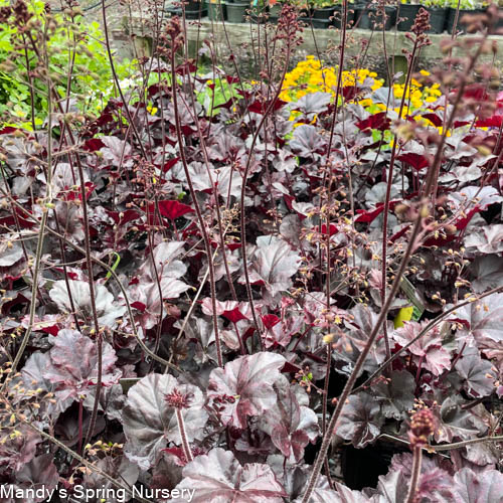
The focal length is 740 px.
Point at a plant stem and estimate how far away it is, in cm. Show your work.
Position in the image: (195, 203)
Opposite edges: (174, 40), (222, 363)
Span in the image = sqrt((222 - 174)^2 + (363 - 40)^2) = 327 px
True span ≈ 35.3 cm
Depth = focal length * true span / span in the image = 740 * 35.3 / 327 = 79.9 cm
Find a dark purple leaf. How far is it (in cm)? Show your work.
Position in the image: (159, 417)
Opposite edges: (127, 455), (189, 384)
Span in the image = sqrt((189 - 127)^2 + (455 - 384)^2) = 94 px
True span ≈ 10.8 cm
Depth = focal length * true span / span in the image = 740 * 10.8 / 94 = 85.0 cm
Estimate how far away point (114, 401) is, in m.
0.92
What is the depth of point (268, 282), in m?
1.01
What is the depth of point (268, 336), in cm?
95.1
